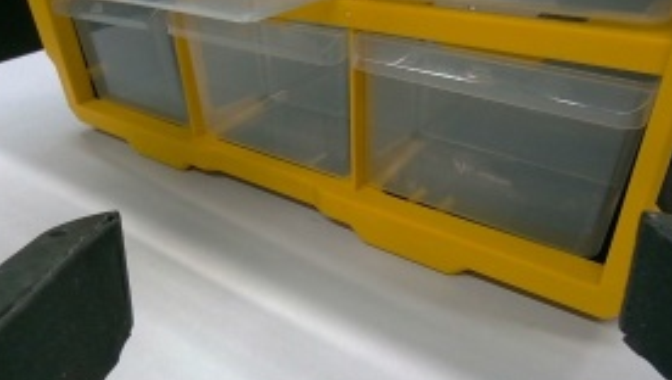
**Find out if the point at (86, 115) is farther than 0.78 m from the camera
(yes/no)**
No.

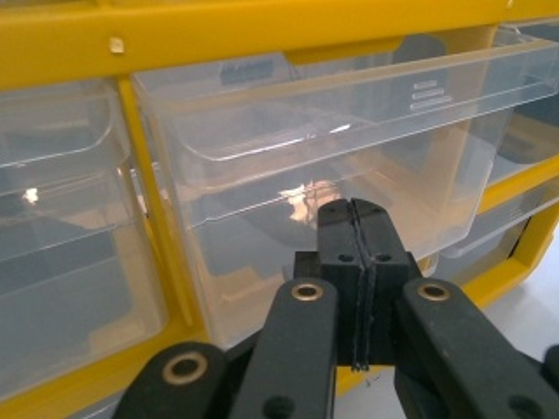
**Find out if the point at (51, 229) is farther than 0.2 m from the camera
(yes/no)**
No.

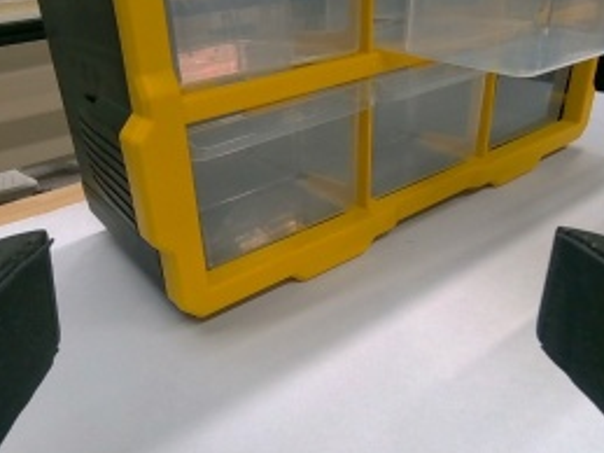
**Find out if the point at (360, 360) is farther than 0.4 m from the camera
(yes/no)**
No.

